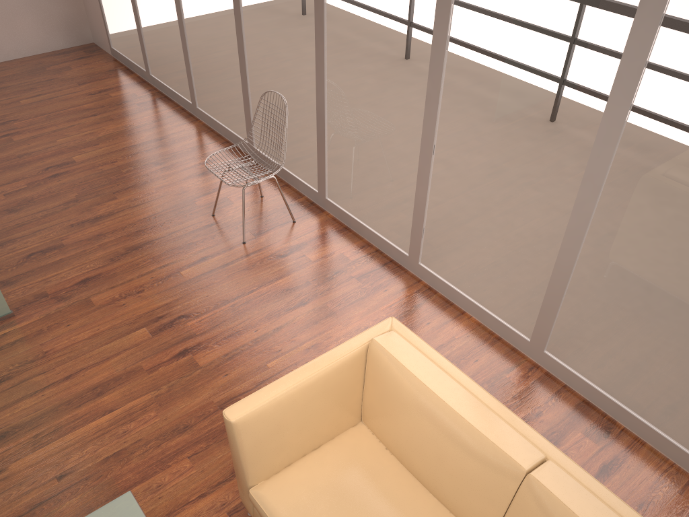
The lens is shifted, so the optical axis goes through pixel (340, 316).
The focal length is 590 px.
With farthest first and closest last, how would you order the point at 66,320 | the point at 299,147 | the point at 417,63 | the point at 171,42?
the point at 171,42, the point at 299,147, the point at 66,320, the point at 417,63

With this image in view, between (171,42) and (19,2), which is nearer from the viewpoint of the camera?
(171,42)

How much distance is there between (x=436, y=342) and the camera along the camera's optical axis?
3.58 meters

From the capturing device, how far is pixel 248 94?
189 inches

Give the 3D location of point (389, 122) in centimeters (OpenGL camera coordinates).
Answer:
(30, 117, -360)

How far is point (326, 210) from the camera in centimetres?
462

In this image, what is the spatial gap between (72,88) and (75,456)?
4793mm

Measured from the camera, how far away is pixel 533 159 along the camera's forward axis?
113 inches

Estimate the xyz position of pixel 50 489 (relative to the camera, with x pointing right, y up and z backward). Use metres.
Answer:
(-1.38, -0.83, -2.84)

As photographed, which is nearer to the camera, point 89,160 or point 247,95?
point 247,95

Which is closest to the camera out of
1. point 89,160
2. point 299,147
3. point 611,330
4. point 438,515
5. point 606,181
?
point 438,515

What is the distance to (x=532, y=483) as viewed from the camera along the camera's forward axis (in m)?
1.97

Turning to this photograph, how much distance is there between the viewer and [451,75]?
306cm

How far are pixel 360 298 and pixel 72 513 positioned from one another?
2051 millimetres

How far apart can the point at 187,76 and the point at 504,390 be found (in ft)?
13.8

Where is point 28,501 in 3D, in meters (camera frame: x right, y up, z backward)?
(-1.47, -0.87, -2.79)

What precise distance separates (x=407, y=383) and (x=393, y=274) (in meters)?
1.84

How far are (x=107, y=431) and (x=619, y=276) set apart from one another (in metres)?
2.65

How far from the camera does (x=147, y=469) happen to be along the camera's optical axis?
2.93 metres

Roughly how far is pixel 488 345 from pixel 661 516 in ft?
4.13

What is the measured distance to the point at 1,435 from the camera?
307 centimetres

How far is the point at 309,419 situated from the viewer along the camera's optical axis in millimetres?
2433
